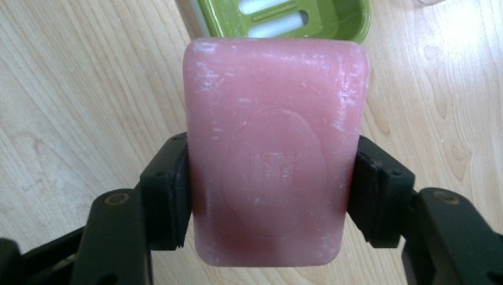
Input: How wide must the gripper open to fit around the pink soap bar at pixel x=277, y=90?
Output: 45 mm
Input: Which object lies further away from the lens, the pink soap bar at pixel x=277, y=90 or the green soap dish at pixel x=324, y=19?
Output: the green soap dish
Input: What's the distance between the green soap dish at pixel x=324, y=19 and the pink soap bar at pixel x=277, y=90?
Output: 121 mm
